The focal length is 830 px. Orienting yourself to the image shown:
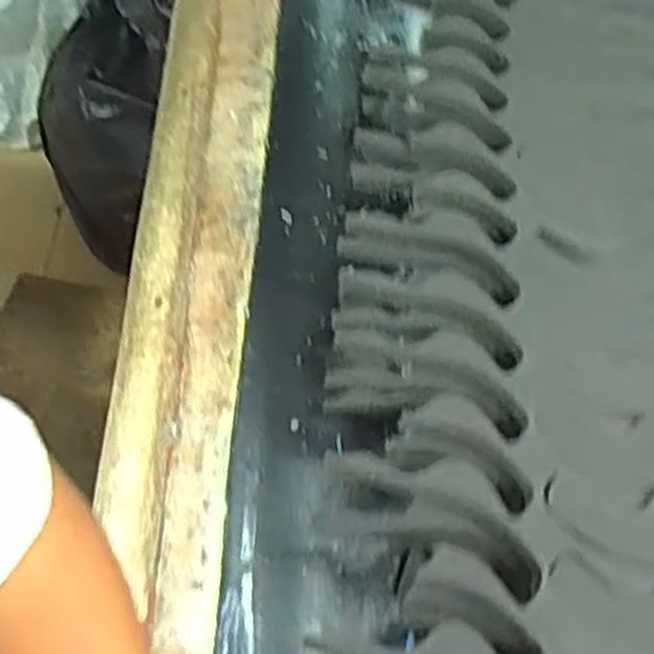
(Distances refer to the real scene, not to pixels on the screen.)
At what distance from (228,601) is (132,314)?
0.21 meters

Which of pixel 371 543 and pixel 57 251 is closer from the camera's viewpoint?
pixel 371 543

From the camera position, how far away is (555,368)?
564 millimetres

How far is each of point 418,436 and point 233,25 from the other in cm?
49.6

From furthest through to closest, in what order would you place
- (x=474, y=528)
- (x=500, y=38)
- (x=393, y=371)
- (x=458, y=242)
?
(x=500, y=38) > (x=458, y=242) > (x=393, y=371) > (x=474, y=528)

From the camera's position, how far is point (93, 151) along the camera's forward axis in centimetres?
161.2

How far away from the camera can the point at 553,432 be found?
1.753 ft

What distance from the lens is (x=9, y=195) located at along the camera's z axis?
1777mm

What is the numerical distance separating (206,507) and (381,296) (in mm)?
193

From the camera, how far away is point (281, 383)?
2.075 feet

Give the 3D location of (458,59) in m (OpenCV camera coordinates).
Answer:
(0.117, -0.238, 0.751)

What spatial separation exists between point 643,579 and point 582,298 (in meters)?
0.21

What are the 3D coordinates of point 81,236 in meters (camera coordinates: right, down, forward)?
(-0.512, -0.188, 1.758)

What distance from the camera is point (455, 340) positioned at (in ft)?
1.90

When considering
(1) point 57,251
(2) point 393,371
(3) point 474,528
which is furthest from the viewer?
(1) point 57,251

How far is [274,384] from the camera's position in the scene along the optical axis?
0.63 metres

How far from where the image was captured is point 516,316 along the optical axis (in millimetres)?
592

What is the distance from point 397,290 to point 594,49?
33.4 cm

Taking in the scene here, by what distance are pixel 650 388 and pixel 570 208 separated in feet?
0.54

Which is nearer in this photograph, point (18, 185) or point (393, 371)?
point (393, 371)

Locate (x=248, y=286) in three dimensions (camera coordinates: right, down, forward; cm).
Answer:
(-6.3, -3.2, 68.0)

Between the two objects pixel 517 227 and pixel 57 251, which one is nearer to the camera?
pixel 517 227

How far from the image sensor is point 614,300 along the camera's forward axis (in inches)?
23.87
